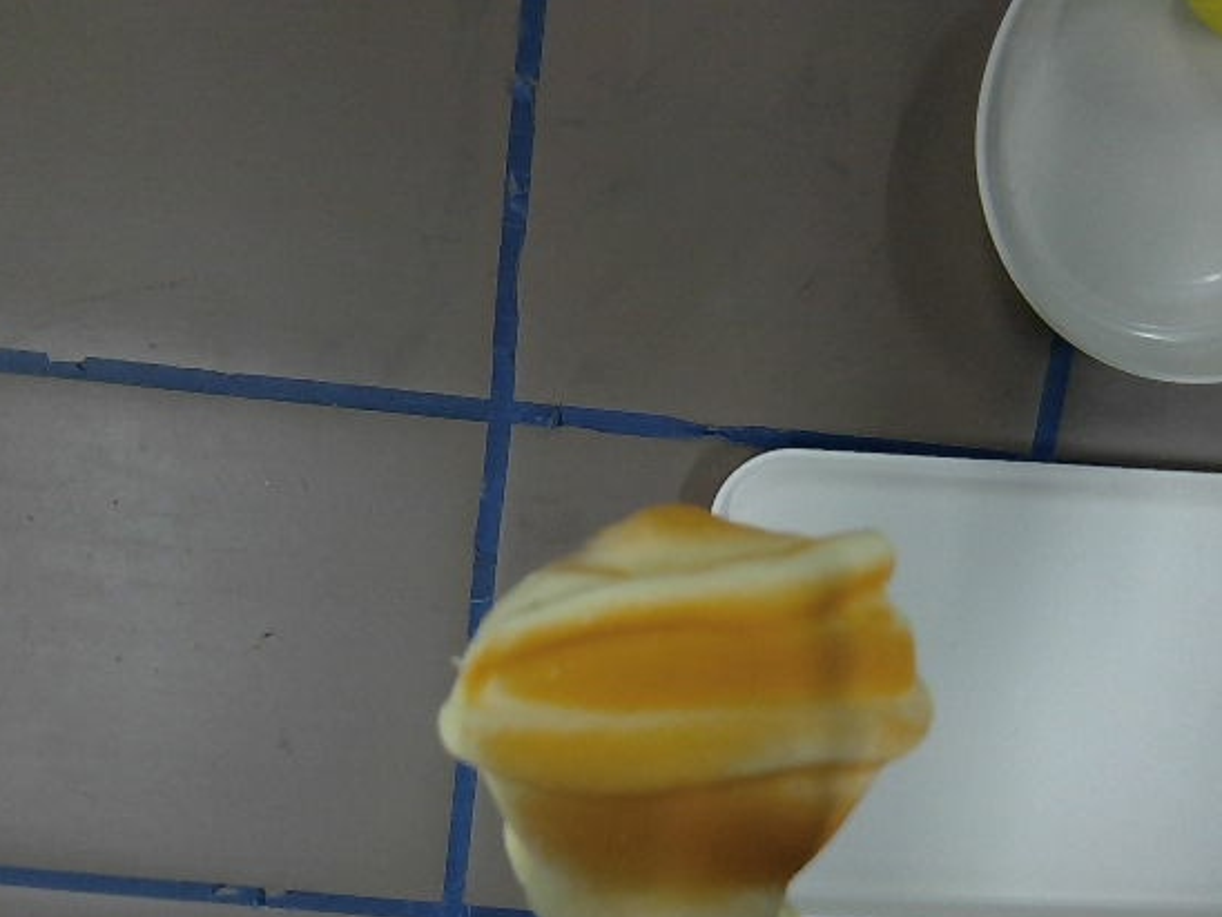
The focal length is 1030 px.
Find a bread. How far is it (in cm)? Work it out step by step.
Location: (683, 699)
Edges: (507, 831), (901, 621)
Apparent size = √((901 - 507)² + (831 - 621)²) = 446 px
Actual size ≈ 5.4 cm
Distance from the camera = focal length · actual size / apparent size = 1030 · 5.4 / 446 = 12.5 cm
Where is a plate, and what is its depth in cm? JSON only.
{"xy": [1104, 614], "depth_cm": 46.7}
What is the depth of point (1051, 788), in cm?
48.3
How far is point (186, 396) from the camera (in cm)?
43.5
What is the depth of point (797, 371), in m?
0.442
